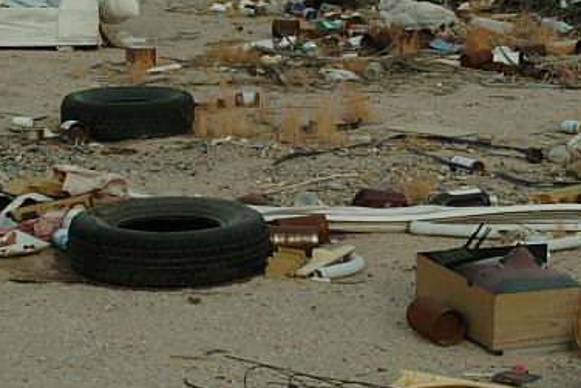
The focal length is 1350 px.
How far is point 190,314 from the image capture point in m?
5.91

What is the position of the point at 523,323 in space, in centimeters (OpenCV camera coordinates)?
(95, 53, 551)

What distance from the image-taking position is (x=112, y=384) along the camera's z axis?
16.6 feet

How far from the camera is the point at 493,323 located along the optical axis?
5.45 m

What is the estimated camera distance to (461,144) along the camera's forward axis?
9545mm

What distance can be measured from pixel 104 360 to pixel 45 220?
6.36 ft

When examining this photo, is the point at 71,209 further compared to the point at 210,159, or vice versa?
the point at 210,159

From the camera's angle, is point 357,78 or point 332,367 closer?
point 332,367

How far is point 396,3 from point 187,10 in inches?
113

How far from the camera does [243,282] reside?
641 cm

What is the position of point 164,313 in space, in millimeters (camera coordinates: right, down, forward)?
(-546, 517, 5920)

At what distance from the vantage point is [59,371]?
17.0 ft

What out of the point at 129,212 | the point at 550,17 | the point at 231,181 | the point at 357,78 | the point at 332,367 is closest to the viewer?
the point at 332,367

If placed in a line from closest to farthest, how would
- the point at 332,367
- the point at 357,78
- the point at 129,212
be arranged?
the point at 332,367, the point at 129,212, the point at 357,78

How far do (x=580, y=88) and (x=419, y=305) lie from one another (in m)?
7.01

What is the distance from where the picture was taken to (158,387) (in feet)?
16.5

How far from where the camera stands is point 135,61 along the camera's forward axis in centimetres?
1224

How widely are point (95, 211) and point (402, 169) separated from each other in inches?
99.7

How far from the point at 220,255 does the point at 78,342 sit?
100 cm

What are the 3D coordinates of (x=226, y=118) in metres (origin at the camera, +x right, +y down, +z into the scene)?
(-0.47, -0.55, 9.87)

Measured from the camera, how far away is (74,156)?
8.97m

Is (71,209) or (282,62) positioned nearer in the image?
(71,209)

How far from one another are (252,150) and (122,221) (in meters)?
2.53
